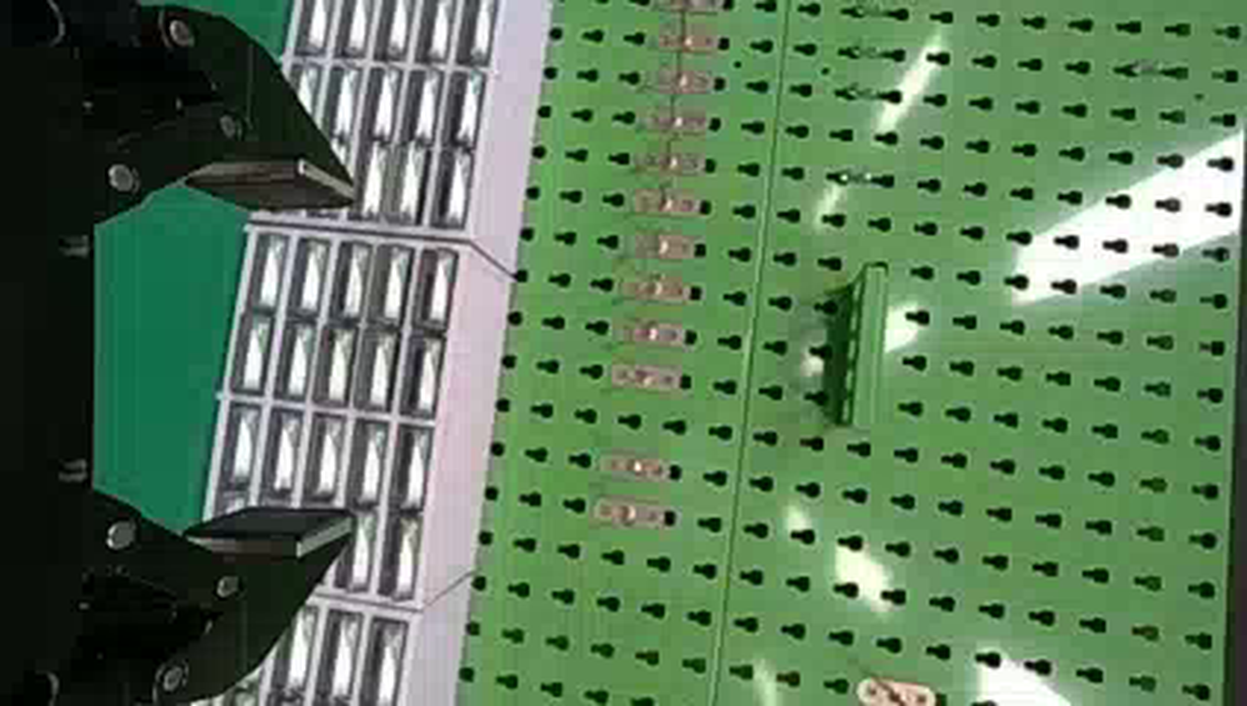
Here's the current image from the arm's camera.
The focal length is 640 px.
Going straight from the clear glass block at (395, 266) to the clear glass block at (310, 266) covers 8.5 cm.
